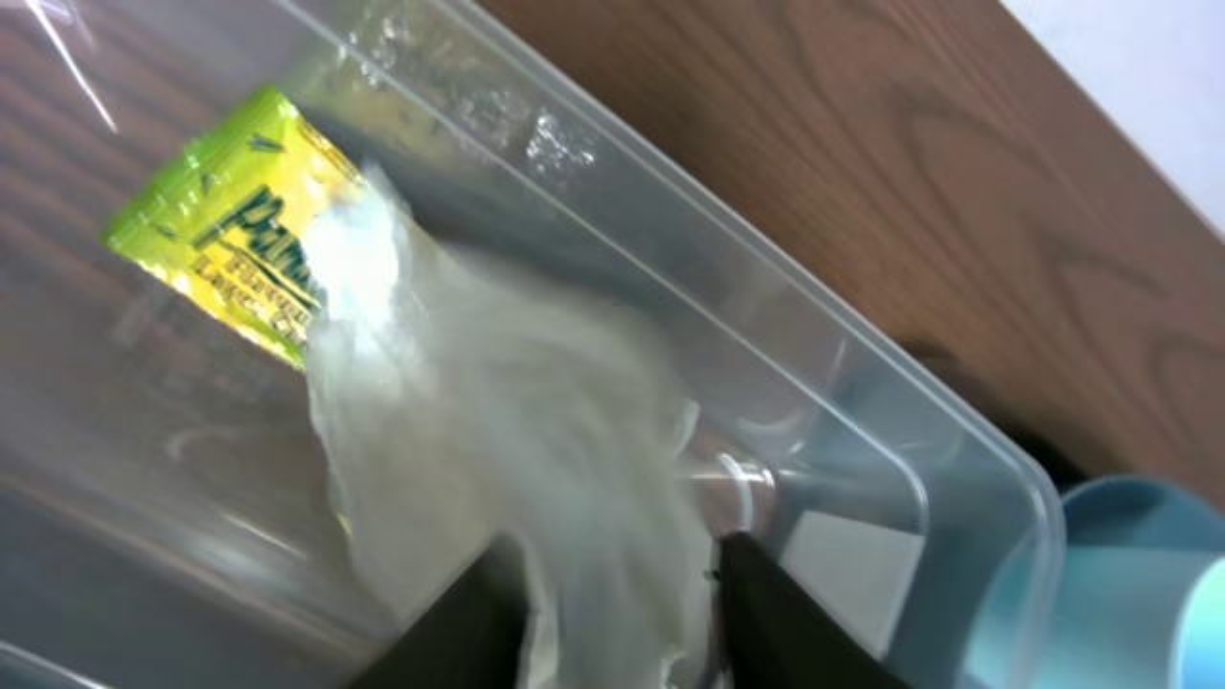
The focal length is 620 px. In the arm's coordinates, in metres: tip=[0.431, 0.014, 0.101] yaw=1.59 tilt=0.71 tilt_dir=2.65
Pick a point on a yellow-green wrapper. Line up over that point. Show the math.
Yellow-green wrapper: pixel (211, 228)
Where the gripper would land: (478, 500)
Error right in the image ≈ -0.075 m
Error up in the image ≈ 0.070 m
Image right, in the arm's axes = (cos(yaw), sin(yaw)) = (cos(1.59), sin(1.59)) = (-0.019, 1.000)
Image up, in the arm's axes = (-sin(yaw), cos(yaw)) = (-1.000, -0.019)
Move = error right × image right + error up × image up = -0.075 × (-0.019, 1.000) + 0.070 × (-1.000, -0.019) = (-0.069, -0.076) m
Target = tip + move = (0.431, 0.014) + (-0.069, -0.076) = (0.362, -0.062) m
Length of the move = √((-0.069)² + (-0.076)²) = 0.103 m
Lined up before the move (within 0.02 m)? 0.103 ≥ 0.02, so no
